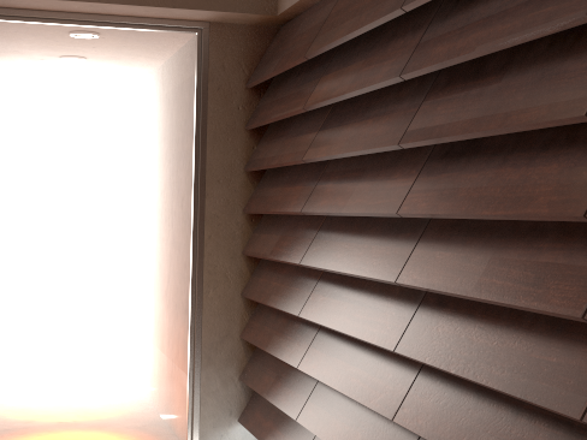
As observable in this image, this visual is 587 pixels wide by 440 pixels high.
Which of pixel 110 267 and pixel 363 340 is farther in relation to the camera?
pixel 110 267

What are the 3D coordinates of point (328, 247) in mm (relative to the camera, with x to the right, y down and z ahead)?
(122, 93, 3681)

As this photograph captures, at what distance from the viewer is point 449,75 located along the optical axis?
2.88 m

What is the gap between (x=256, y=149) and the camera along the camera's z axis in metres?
4.81

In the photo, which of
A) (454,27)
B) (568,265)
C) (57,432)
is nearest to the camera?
(568,265)

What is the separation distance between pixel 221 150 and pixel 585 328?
286 centimetres

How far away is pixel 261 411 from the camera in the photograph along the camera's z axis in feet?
15.1

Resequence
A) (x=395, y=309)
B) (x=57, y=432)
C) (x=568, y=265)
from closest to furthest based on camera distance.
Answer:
(x=568, y=265)
(x=395, y=309)
(x=57, y=432)

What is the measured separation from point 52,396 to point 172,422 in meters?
0.55

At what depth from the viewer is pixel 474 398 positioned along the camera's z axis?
2.61 metres

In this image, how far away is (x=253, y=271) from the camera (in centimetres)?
486

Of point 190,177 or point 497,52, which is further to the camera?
point 190,177

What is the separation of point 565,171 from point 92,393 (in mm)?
3042

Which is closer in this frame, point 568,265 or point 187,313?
point 568,265

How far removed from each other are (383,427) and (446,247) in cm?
72

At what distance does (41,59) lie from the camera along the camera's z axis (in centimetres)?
463

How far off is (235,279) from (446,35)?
231 centimetres

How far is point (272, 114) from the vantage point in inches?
172

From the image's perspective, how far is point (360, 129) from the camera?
11.1ft

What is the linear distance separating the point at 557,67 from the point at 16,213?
2965 millimetres

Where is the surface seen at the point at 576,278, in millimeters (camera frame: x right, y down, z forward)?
(553, 114, 2095)

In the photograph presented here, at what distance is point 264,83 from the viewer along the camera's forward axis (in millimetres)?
4864

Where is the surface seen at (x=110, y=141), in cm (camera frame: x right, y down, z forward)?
(-81, -35, 471)
